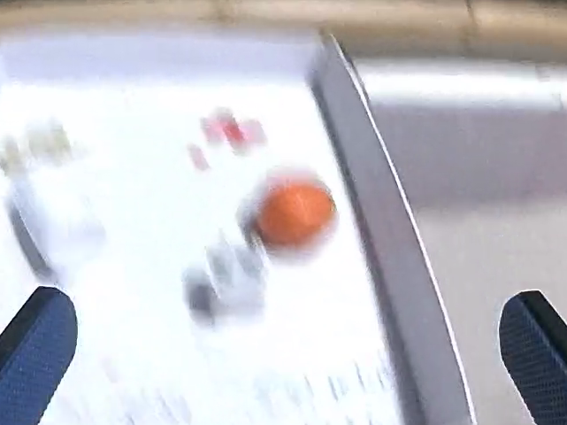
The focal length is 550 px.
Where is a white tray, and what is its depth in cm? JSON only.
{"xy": [366, 141], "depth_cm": 32.2}
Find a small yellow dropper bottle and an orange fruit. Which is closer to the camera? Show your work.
Small yellow dropper bottle: at (57, 140), depth ≈ 31.2 cm
Orange fruit: at (295, 212), depth ≈ 26.9 cm
Compare the depths: 26.9 < 31.2
Answer: orange fruit
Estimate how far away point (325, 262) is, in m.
0.281
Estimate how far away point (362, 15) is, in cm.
41.8
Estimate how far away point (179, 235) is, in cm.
28.5
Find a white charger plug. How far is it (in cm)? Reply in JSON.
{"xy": [229, 282], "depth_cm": 23.0}
